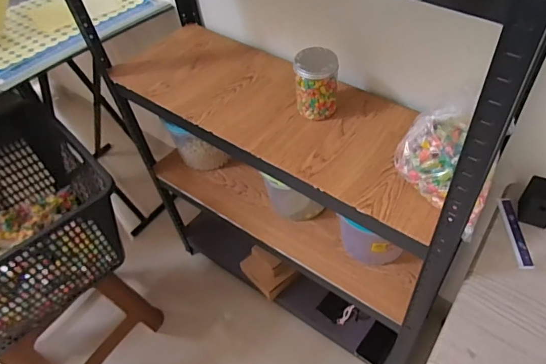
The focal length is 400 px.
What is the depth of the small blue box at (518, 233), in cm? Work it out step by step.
Opposite edges: (503, 198), (527, 268)
Real size ≈ 14.6 cm
Apparent size = √((527 − 503)² + (268 − 198)²) = 74 px
Distance from the camera = focal length × real size ÷ apparent size = 400 × 14.6 ÷ 74 = 78.9 cm
